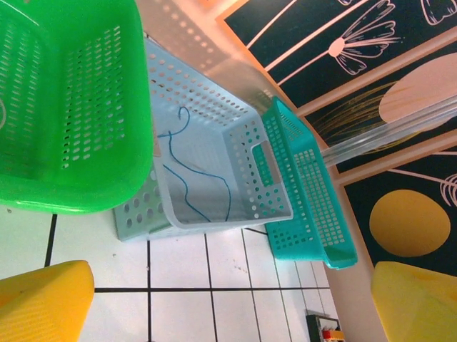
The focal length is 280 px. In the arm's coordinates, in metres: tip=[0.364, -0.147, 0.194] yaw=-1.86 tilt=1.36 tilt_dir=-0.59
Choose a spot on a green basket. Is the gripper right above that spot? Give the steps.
Green basket: pixel (86, 195)
Where the gripper would land: left of the image
Offset right in the image ≈ -0.022 m, ignoring height (the point only appears right of the landing spot because of the viewpoint)
Offset up in the image ≈ 0.058 m
Image right, in the arm's axes = (cos(yaw), sin(yaw)) = (cos(-1.86), sin(-1.86)) = (-0.285, -0.958)
Image up, in the arm's axes = (-sin(yaw), cos(yaw)) = (0.958, -0.285)
Move = offset right × image right + offset up × image up = -0.022 × (-0.285, -0.958) + 0.058 × (0.958, -0.285) = (0.062, 0.005) m
Goal = tip + move = (0.364, -0.147) + (0.062, 0.005) = (0.426, -0.142) m
Length of the move = √(0.062² + 0.005²) = 0.062 m
Lined up (within 0.02 m)? 0.062 ≥ 0.02, so no
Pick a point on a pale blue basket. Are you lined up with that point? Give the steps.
Pale blue basket: pixel (250, 164)
Where the gripper would land: left of the image
Offset right in the image ≈ 0.244 m
Offset up in the image ≈ 0.318 m
Image right, in the arm's axes = (cos(yaw), sin(yaw)) = (cos(-1.86), sin(-1.86)) = (-0.285, -0.958)
Image up, in the arm's axes = (-sin(yaw), cos(yaw)) = (0.958, -0.285)
Move = offset right × image right + offset up × image up = 0.244 × (-0.285, -0.958) + 0.318 × (0.958, -0.285) = (0.235, -0.324) m
Goal = tip + move = (0.364, -0.147) + (0.235, -0.324) = (0.599, -0.471) m
Length of the move = √(0.235² + (-0.324)²) = 0.400 m
Lined up (within 0.02 m)? 0.400 ≥ 0.02, so no
